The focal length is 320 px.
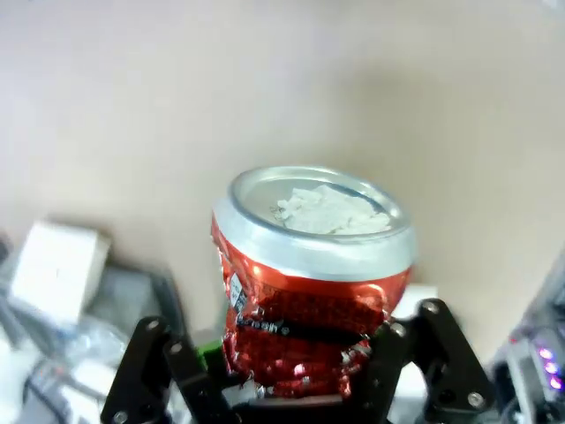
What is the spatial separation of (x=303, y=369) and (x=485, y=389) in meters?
0.058

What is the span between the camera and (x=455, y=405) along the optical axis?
0.226ft

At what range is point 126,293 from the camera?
32.2 centimetres

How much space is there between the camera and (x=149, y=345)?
105mm

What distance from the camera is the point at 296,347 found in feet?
0.324

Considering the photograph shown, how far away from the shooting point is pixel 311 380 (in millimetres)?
95

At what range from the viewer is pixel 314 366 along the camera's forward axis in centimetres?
9.6

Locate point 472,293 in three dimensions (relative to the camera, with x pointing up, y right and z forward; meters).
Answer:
(-0.067, 0.182, 0.255)

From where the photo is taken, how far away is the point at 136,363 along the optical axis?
0.314 ft

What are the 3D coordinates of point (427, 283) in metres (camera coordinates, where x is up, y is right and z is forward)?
(-0.057, 0.136, 0.265)

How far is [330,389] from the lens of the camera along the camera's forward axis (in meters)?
0.092

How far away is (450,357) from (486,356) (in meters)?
0.297

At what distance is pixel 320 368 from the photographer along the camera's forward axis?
9.5 cm

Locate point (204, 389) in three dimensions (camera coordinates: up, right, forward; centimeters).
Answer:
(-4.9, -2.1, 8.3)
